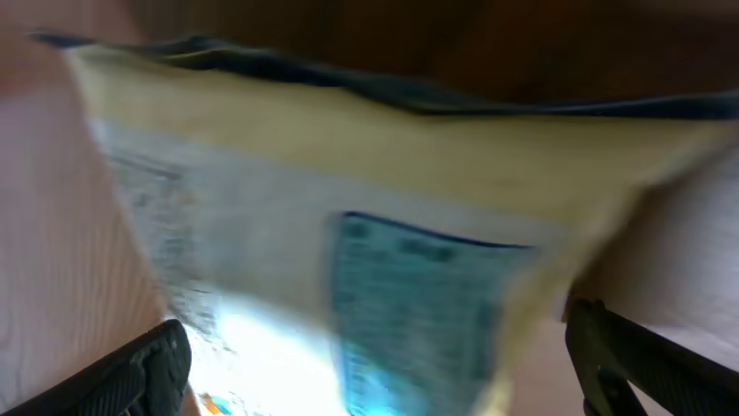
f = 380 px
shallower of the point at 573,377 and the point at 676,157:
the point at 676,157
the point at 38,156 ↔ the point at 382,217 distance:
186 mm
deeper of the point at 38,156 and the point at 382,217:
the point at 38,156
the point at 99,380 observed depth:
66 mm
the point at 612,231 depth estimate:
84 mm
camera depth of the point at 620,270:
88 mm
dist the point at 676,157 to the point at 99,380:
115 mm
